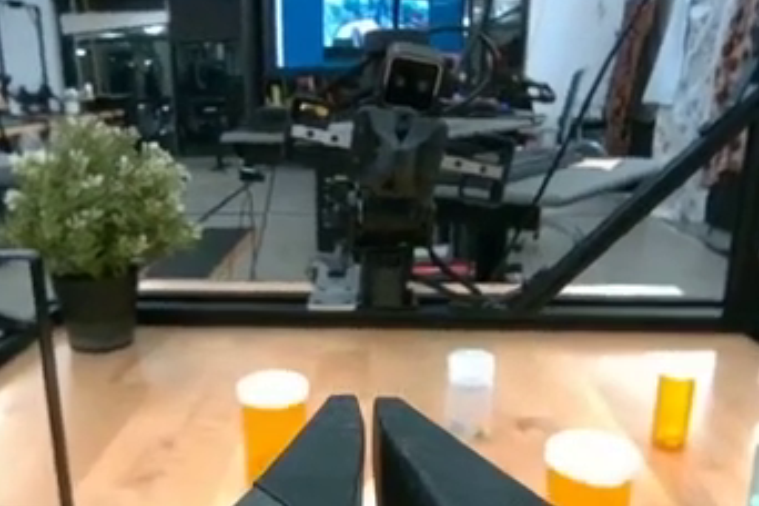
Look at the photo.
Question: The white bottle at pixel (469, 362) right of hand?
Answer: Yep.

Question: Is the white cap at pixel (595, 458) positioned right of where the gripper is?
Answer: Yep.

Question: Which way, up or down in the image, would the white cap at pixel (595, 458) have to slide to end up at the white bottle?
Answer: Up.

